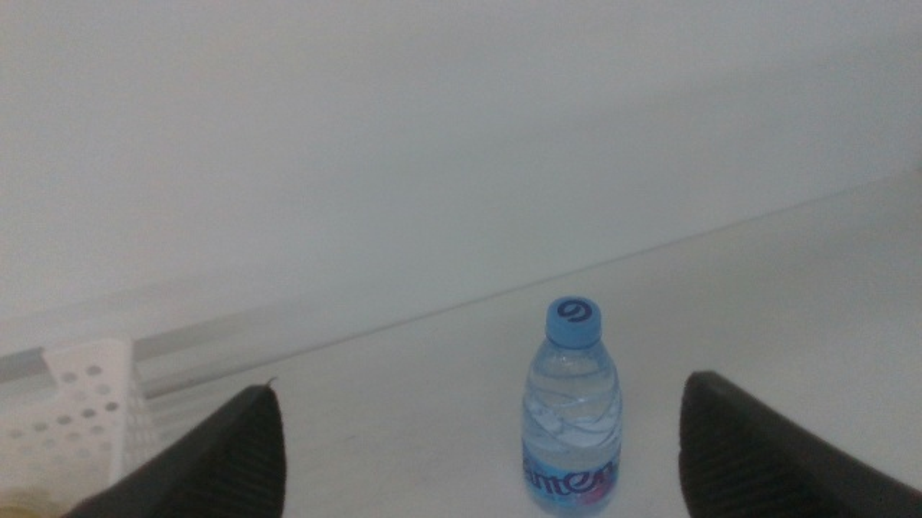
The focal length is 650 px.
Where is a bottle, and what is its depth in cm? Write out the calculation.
Location: (571, 402)
Opposite edges: (524, 404), (622, 408)
Size in pixels = sqrt((622 - 524)^2 + (408 - 404)^2) = 98 px
Actual size: about 5.9 cm
Depth = focal length * actual size / size in pixels = 650 * 5.9 / 98 = 39.1 cm
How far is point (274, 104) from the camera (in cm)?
48.0
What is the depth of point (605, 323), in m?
0.61
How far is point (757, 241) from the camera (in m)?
0.69
